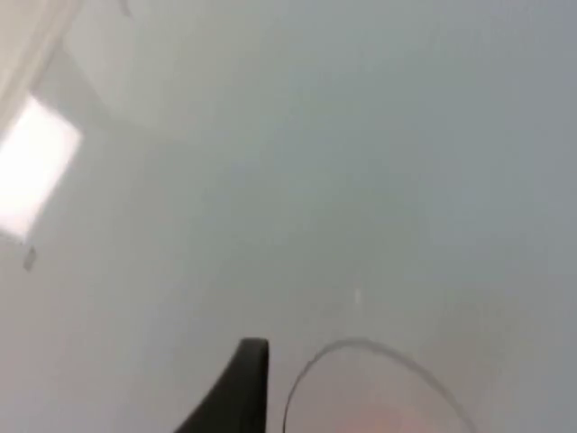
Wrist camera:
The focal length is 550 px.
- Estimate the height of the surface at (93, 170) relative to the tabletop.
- 0.0 cm
